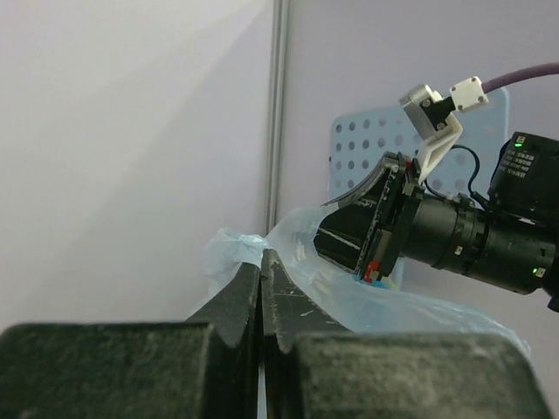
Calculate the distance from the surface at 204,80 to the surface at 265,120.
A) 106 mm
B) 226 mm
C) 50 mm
B)
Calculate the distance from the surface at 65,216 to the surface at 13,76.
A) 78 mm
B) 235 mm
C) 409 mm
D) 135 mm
B)
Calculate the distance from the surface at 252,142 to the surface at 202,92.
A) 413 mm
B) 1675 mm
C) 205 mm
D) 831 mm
C)
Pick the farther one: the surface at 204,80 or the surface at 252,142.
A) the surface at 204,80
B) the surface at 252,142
B)
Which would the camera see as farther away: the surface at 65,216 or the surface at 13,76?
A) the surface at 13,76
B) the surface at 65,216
B)
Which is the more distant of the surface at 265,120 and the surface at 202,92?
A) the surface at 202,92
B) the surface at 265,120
B)
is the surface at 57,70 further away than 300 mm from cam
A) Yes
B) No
A)
